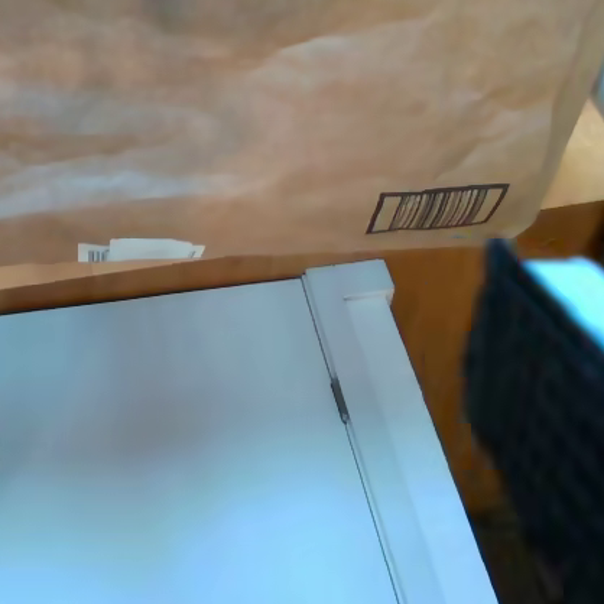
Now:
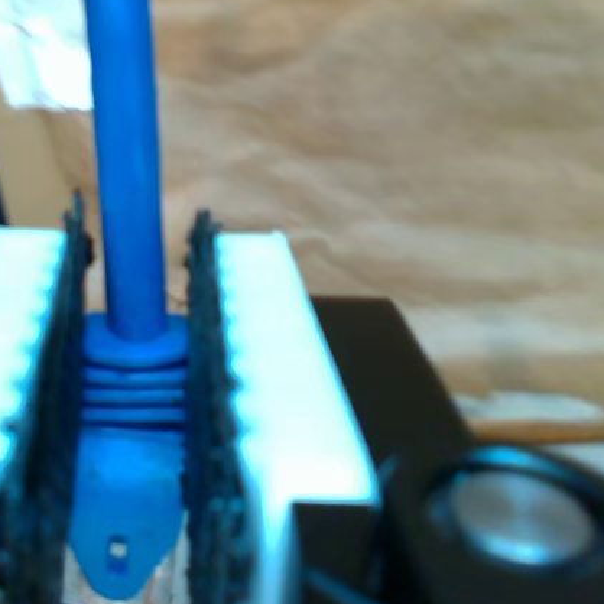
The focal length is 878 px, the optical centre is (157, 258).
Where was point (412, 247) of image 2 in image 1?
[16, 105]
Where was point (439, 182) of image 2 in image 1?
[32, 43]
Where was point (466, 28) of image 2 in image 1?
out of view
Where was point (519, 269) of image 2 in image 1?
[113, 124]
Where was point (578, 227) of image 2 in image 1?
[158, 86]
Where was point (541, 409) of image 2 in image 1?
[147, 248]
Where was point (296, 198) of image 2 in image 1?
out of view
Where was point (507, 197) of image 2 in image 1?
[94, 57]
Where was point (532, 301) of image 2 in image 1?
[127, 153]
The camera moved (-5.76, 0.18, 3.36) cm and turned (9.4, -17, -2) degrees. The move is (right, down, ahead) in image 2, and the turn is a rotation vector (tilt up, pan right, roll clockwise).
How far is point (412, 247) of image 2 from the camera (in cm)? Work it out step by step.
Same point in image 1: (16, 105)
Lens distortion: small
With the camera's turn undone = (16, 105) rotated by (-9.4, 17, 2) degrees = (282, 252)
Shift in x = 282 - 412 = -130 px
Pixels from centre = 282 - 157 = 125 px
Depth = (focal length · move right - pixels from centre · move ahead) / shift = (878 · (-5.76) - 125 · 3.36) / (-130) = (-5057.28 - 420) / (-130) = -5477.28 / (-130) = 42.1 cm
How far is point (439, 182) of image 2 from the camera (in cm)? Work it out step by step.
Same point in image 1: (32, 43)
Lens distortion: small
With the camera's turn undone = (32, 43) rotated by (-9.4, 17, 2) degrees = (300, 192)
Shift in x = 300 - 439 = -139 px
Pixels from centre = 300 - 157 = 143 px
Depth = (focal length · move right - pixels from centre · move ahead) / shift = (878 · (-5.76) - 143 · 3.36) / (-139) = (-5057.28 - 480.48) / (-139) = -5537.76 / (-139) = 39.8 cm
